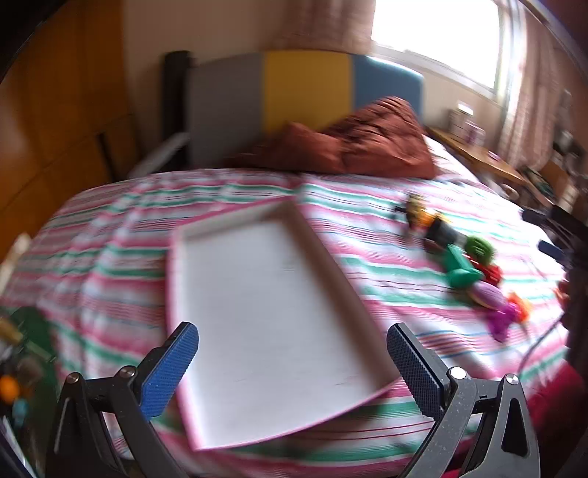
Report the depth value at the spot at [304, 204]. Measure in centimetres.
Looks like 36 centimetres.

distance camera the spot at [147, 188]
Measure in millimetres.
Roughly 434 millimetres from the viewpoint.

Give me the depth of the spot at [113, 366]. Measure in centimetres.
17 centimetres, roughly.

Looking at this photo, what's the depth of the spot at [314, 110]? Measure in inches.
Estimated at 32 inches.

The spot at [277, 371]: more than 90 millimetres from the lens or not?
yes

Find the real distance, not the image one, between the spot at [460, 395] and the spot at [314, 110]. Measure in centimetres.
Close to 101 centimetres.

